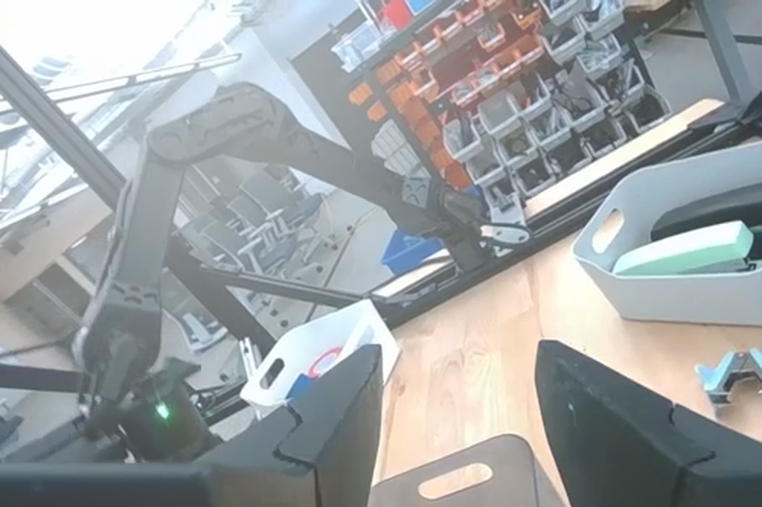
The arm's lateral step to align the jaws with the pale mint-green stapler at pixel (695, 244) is 21.9 centimetres right.
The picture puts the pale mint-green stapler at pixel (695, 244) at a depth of 39.6 centimetres.
